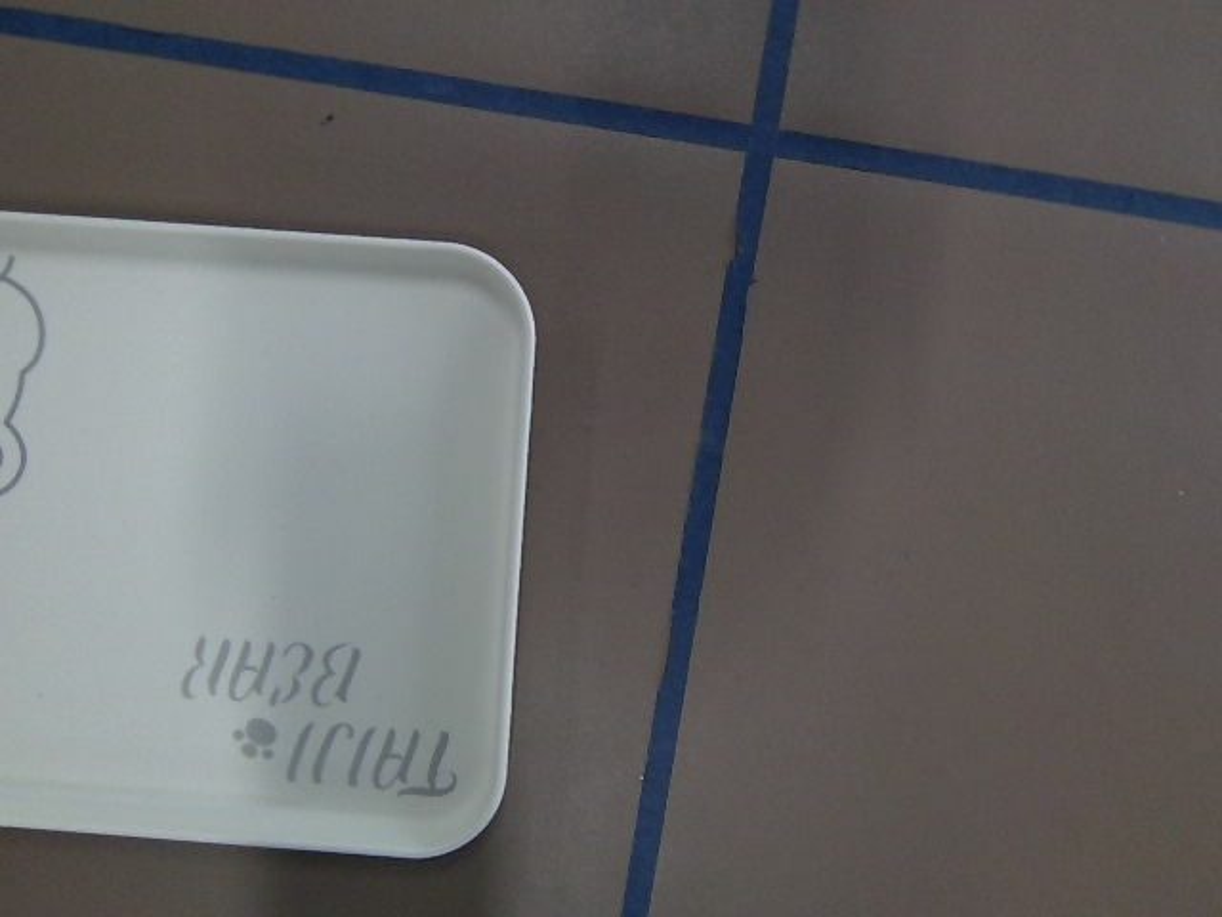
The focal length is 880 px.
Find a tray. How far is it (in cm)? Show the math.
Pixel: (264, 428)
Opposite edges: (231, 841), (270, 231)
Size in pixels = sqrt((270 - 231)^2 + (841 - 231)^2) = 611 px
Actual size ≈ 22.7 cm
Distance = focal length * actual size / size in pixels = 880 * 22.7 / 611 = 32.7 cm
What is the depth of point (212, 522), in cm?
33.0
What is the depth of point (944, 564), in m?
0.334
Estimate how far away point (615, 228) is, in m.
0.328
